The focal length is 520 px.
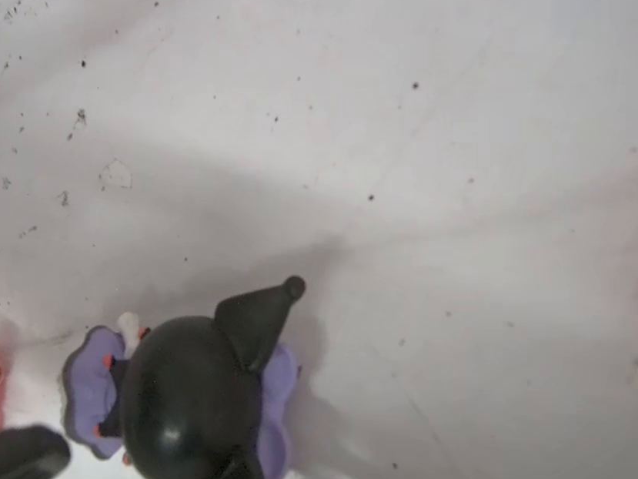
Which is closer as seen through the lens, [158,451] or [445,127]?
[158,451]

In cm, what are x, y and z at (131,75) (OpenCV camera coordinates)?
(-5.8, -4.7, 15.4)

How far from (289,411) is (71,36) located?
0.134m

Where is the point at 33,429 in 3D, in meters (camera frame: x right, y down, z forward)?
(-0.036, 0.022, 0.058)

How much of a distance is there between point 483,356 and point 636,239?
33 mm

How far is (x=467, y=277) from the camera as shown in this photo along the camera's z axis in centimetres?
11.7

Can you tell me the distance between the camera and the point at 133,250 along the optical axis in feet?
0.479

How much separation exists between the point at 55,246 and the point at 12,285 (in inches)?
0.94

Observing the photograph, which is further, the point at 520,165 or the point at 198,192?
the point at 198,192

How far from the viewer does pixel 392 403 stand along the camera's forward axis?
0.119m

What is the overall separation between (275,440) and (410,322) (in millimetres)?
39

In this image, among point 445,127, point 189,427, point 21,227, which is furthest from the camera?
point 21,227

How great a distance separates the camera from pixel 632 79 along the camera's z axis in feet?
0.374

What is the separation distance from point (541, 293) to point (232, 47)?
0.094 m

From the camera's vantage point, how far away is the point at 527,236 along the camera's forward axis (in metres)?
0.115

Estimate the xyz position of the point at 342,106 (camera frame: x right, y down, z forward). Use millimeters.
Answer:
(4, -29, 131)

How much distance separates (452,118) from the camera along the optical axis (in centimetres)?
12.2

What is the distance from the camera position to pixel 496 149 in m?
0.119

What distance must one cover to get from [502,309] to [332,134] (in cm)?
5.3

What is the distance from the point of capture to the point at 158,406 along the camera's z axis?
0.332ft

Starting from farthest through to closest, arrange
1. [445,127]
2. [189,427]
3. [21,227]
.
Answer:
[21,227] → [445,127] → [189,427]

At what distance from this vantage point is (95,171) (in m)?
0.154

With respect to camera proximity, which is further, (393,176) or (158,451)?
(393,176)
